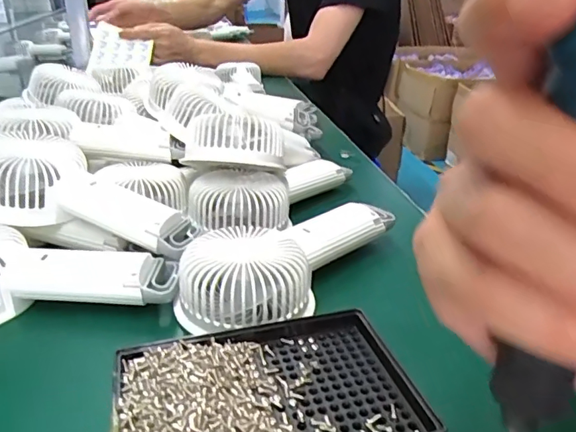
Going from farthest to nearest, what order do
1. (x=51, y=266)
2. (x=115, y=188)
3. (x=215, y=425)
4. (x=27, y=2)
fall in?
(x=27, y=2) > (x=115, y=188) > (x=51, y=266) > (x=215, y=425)

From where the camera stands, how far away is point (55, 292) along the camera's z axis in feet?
0.991

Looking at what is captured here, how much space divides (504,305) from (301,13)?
1266mm

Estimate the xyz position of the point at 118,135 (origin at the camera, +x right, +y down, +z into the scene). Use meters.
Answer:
(-0.154, -0.073, 0.444)

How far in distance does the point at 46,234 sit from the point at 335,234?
0.213 metres

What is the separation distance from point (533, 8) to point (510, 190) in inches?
1.62

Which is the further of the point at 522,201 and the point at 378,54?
the point at 378,54

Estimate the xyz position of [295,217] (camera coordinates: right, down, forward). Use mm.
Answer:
(6, 1, 442)

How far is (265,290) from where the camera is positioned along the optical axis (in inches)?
11.83

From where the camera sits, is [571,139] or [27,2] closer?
[571,139]

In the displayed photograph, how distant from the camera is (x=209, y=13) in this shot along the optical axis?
1.184 metres

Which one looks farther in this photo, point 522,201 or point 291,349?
point 291,349

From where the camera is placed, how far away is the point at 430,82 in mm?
2546

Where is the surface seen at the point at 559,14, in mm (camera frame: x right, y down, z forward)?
(58, -43, 111)

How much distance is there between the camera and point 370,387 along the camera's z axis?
0.248 m

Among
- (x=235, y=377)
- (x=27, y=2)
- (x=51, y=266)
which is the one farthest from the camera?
(x=27, y=2)

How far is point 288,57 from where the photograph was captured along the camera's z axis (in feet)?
3.153

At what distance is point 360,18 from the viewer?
3.320 ft

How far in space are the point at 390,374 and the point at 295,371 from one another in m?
0.048

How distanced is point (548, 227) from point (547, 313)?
0.074 ft

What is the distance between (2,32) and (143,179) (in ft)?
5.515

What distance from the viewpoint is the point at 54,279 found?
11.85 inches

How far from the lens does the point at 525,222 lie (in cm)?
12.3
